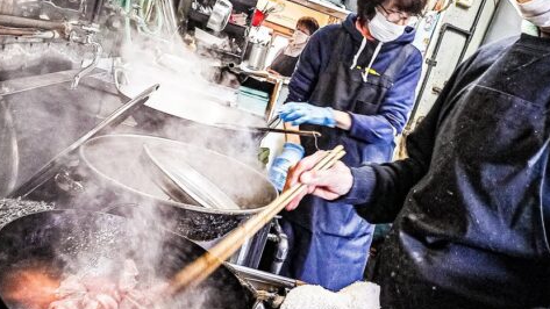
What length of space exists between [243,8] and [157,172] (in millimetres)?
4747

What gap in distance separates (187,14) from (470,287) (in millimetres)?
5336

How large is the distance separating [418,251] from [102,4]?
2.87m

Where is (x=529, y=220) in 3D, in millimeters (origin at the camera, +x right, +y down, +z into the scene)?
(710, 182, 1051)

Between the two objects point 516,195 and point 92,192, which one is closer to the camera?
point 516,195

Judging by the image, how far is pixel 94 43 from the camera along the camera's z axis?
2.51m

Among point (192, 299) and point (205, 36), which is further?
point (205, 36)

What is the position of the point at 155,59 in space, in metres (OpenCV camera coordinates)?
(-1.18, -0.95, 3.89)

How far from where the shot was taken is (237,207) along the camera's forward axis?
1883mm

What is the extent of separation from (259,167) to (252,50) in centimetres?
434

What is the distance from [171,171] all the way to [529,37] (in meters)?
1.44

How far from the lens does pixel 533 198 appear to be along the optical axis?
3.44 feet

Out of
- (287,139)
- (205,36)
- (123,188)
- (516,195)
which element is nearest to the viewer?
(516,195)

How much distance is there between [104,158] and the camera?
1.75m

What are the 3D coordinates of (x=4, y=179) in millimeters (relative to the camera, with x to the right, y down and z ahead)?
(-1109, 98, 1676)

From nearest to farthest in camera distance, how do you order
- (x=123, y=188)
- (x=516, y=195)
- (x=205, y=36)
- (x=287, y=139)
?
1. (x=516, y=195)
2. (x=123, y=188)
3. (x=287, y=139)
4. (x=205, y=36)

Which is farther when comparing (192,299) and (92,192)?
(92,192)

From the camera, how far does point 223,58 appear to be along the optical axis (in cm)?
584

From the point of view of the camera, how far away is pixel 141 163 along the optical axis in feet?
5.67

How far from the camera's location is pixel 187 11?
5.51 metres

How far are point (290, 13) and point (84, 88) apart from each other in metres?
5.43

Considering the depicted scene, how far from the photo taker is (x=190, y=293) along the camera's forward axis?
1254 millimetres

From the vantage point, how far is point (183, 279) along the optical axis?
119 cm
